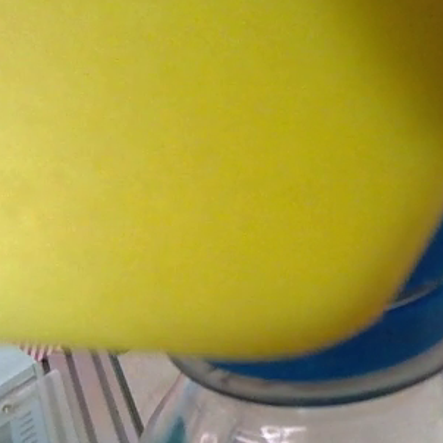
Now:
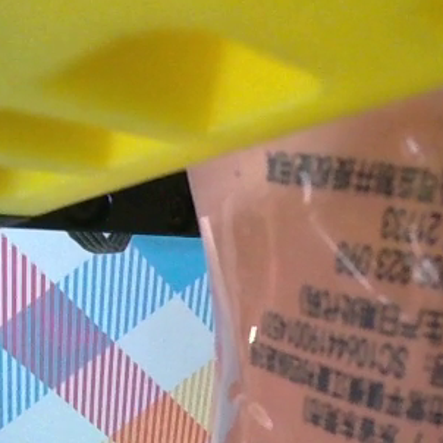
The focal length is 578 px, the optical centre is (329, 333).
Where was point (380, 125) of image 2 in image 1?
out of view
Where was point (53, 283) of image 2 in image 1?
out of view
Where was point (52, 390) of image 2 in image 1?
out of view
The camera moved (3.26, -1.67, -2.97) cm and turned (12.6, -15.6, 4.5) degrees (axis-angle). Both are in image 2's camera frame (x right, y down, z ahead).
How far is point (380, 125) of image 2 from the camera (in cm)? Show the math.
Match in image 1: out of view, so can't triangulate
Depth ≈ 5.6 cm
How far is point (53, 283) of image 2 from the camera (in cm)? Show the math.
Match in image 1: out of view, so can't triangulate
Depth ≈ 58.5 cm
